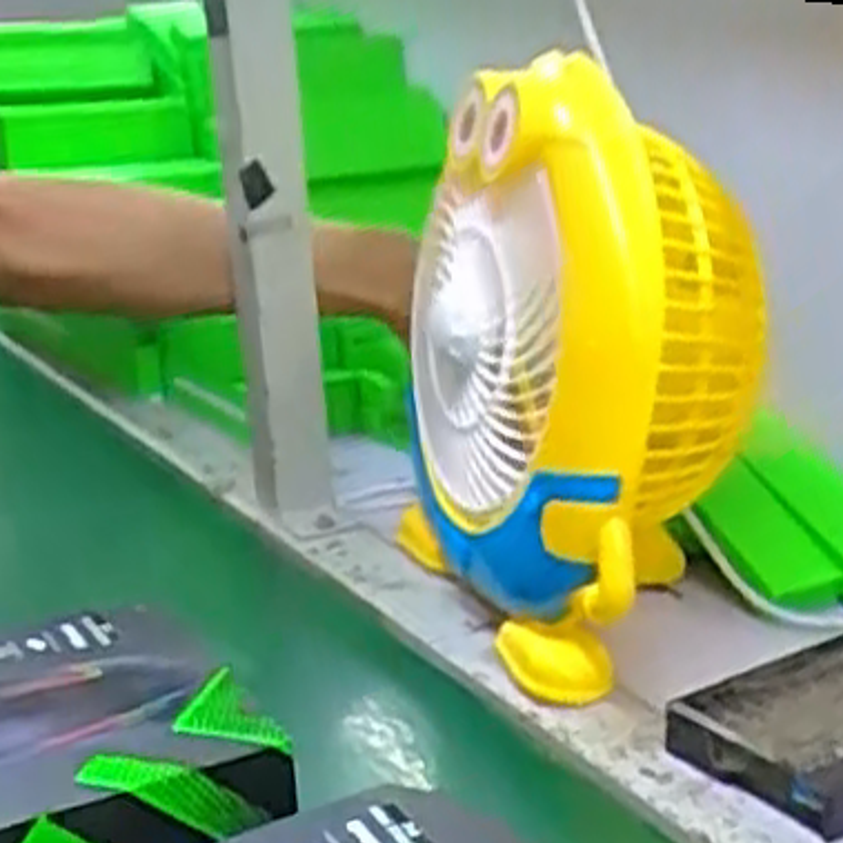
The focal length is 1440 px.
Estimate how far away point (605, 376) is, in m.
0.640
